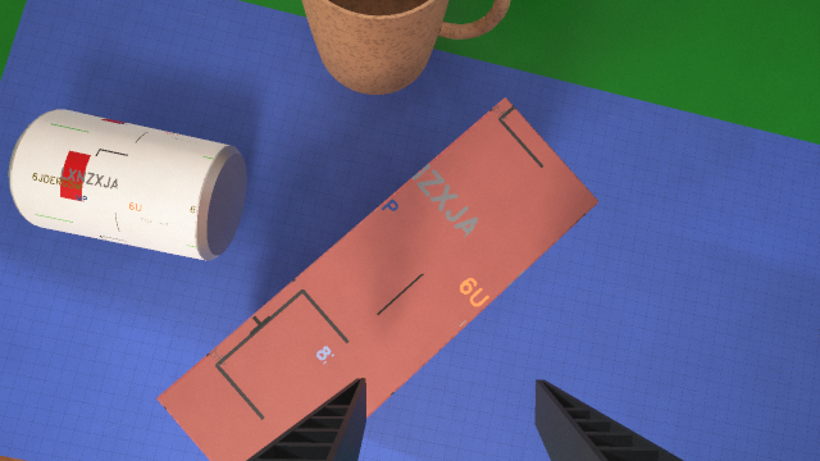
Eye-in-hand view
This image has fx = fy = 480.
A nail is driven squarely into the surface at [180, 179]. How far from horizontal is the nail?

82°.

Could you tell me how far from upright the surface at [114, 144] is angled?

61°.

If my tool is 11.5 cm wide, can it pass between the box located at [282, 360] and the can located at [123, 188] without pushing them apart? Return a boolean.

False

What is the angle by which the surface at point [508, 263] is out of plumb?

90°.

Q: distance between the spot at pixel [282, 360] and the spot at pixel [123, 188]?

14.7 cm.

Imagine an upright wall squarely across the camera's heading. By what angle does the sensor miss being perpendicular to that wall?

7°.

